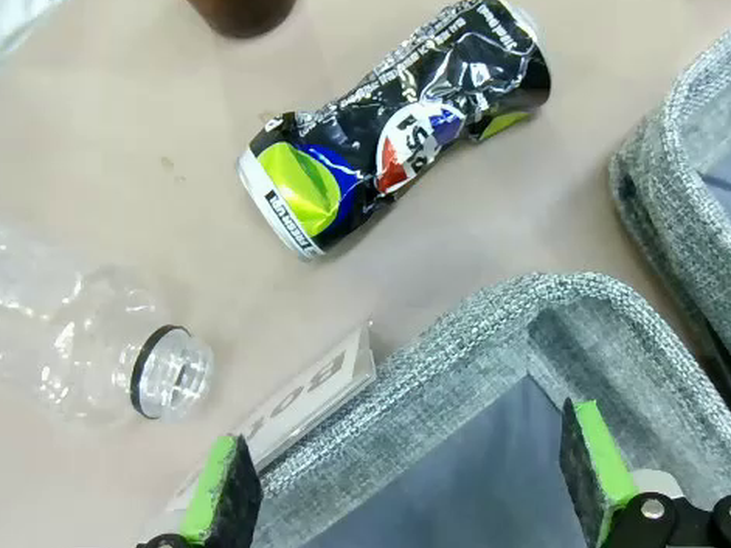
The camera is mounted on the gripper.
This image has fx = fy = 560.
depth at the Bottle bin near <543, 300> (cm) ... 16.8
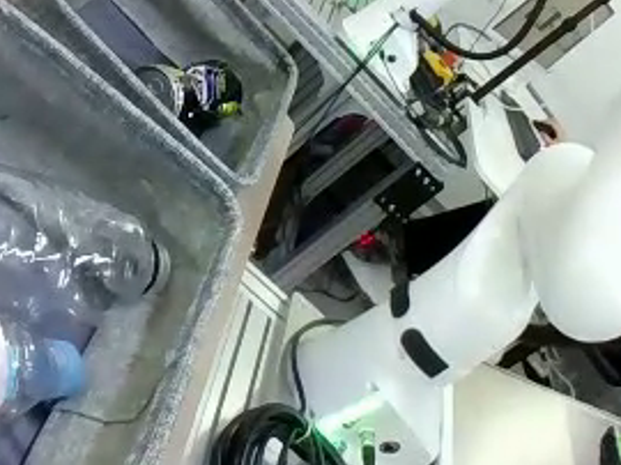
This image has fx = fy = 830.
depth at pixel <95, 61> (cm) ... 55.1
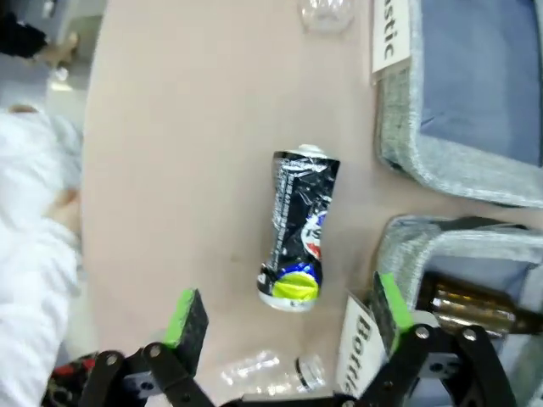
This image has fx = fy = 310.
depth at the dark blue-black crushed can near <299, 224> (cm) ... 23.9
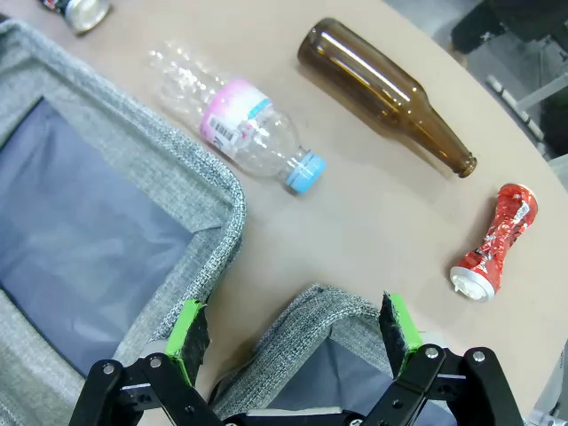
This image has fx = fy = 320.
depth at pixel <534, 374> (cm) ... 28.9
